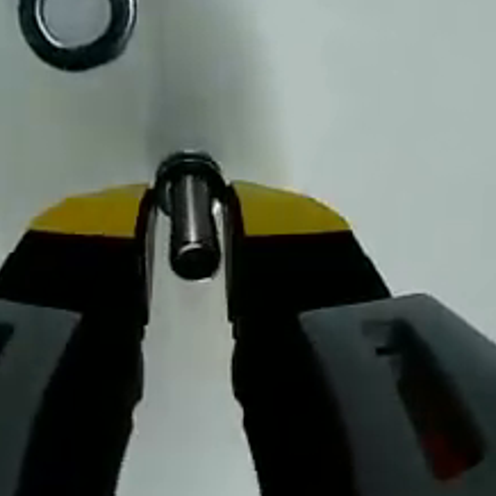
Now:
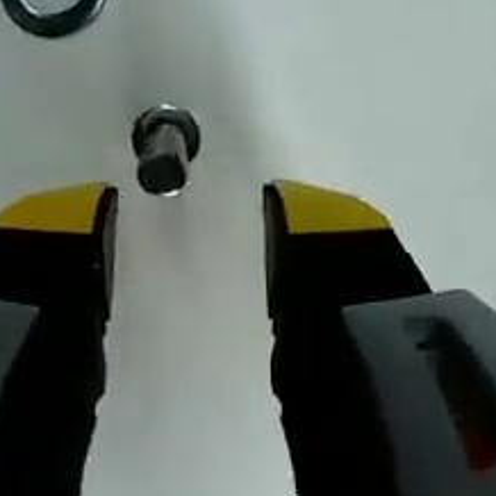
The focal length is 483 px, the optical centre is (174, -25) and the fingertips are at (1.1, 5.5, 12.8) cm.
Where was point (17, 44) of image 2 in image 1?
[36, 72]
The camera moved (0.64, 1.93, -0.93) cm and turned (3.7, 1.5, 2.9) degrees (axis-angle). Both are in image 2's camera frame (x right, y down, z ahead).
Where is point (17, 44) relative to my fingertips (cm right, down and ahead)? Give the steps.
Same point in image 1: (36, 72)
Lens distortion: small
Corrected for the turn = (36, 72) rotated by (-3.7, -1.5, -2.9) degrees = (26, 113)
Parallax in y = 113 - 44 = 69 px
Pixels from centre = 113 - (-25) = 138 px
Depth = (focal length * move down - pixels from centre * move ahead) / parallax = (483 * 1.93 - 138 * (-0.93)) / 69 = (932.19 - (-128.34)) / 69 = 1060.53 / 69 = 15.4 cm
Right of the camera ≈ -5.3 cm
Down from the camera ≈ 2.3 cm
Offset = (right, down, depth) - fingertips = (-5.3, 2.3, 15.4) - (1.1, 5.5, 12.8) = (-6.4, -3.2, 2.6) cm
Would closing now pinch that exact spot? no
